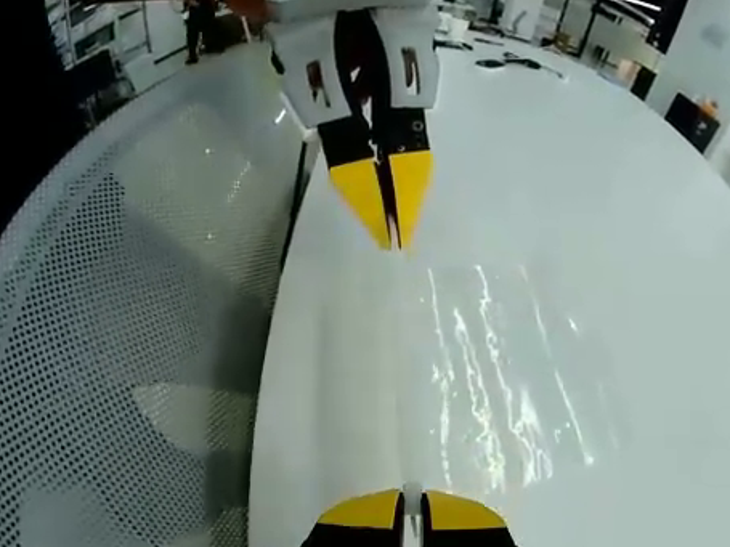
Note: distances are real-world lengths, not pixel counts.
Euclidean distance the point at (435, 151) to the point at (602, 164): 0.30 m
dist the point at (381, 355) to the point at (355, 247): 0.10 m
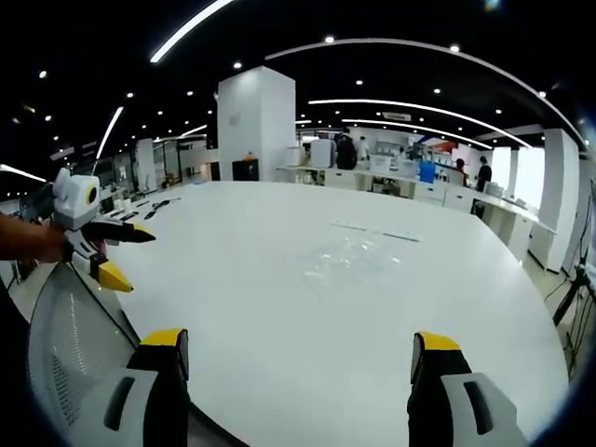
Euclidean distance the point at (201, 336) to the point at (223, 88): 4.02 m
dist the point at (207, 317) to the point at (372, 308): 0.26 m
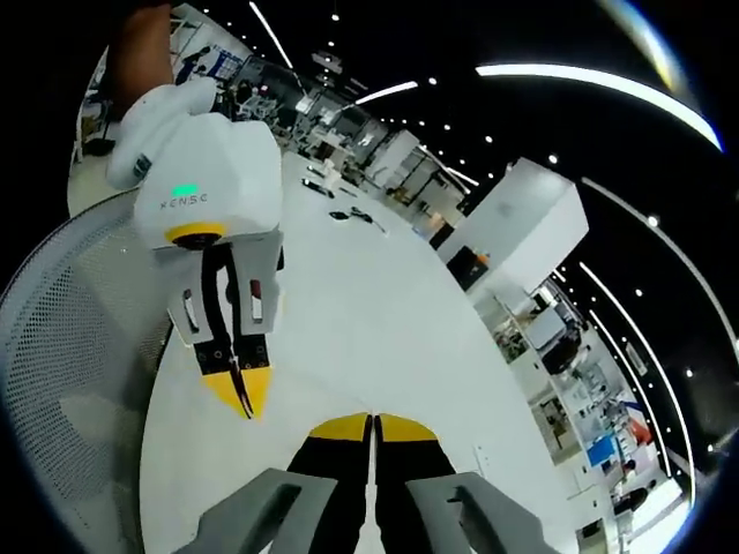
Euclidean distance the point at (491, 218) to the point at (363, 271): 3.05 m
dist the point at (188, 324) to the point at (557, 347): 3.13 m
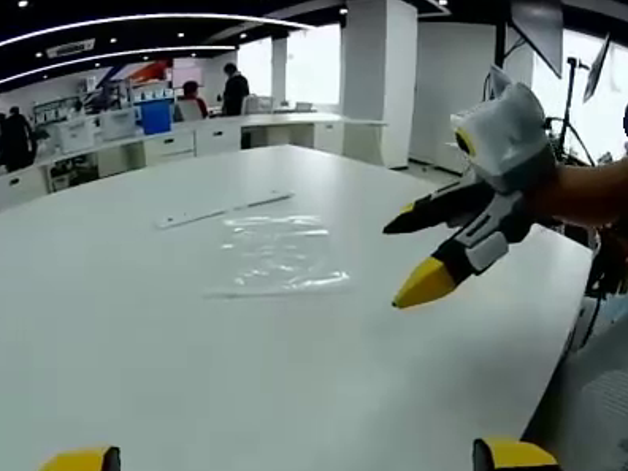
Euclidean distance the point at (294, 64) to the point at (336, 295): 5.89 m
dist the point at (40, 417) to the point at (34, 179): 2.63 m
